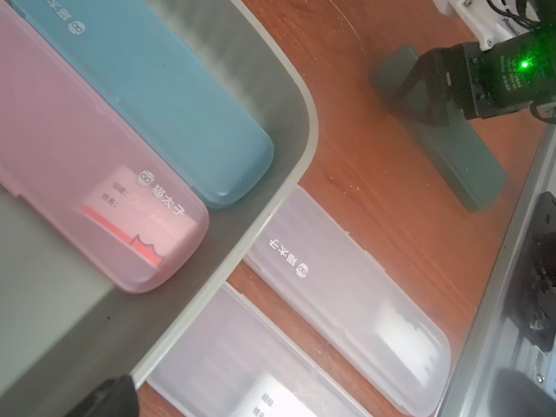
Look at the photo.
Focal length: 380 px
The lateral move that lines the hand up with the pink pencil case at column 33, row 133 is 18.1 cm left.
The pink pencil case at column 33, row 133 lies ahead of the gripper tips, along the gripper axis, by 16.6 cm.
